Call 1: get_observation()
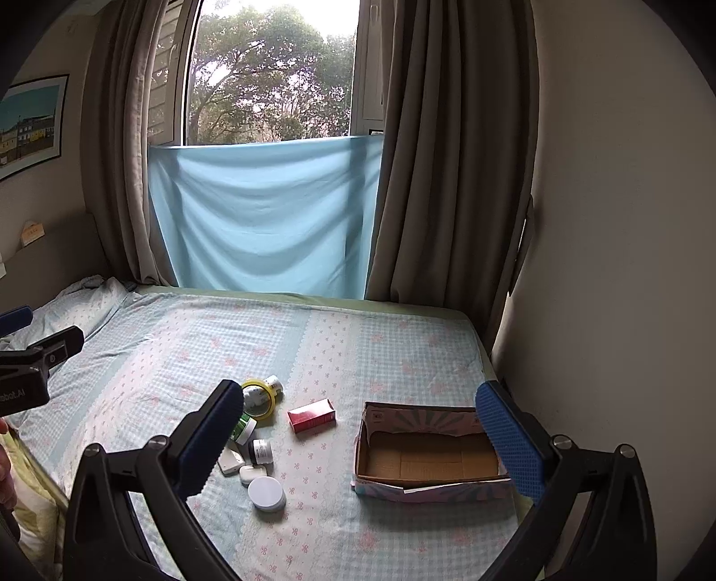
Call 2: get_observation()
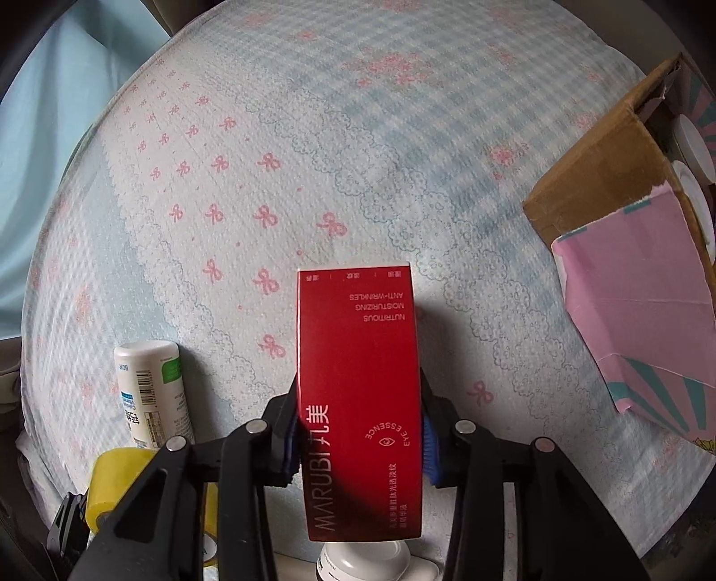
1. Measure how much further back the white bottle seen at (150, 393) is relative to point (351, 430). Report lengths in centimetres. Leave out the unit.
4.2
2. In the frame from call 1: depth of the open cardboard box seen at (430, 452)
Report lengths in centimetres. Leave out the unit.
53.1
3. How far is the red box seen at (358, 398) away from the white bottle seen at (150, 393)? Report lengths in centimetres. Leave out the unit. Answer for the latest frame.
13.5
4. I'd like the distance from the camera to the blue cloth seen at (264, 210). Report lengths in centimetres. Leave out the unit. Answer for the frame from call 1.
114.0
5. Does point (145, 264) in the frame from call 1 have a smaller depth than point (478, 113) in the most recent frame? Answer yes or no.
No.
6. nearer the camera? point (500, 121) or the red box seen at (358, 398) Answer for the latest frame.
red box seen at (358, 398)
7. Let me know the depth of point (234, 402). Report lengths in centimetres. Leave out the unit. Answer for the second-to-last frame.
10.1
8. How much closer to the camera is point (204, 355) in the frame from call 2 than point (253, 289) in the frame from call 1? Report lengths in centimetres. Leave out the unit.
118.1
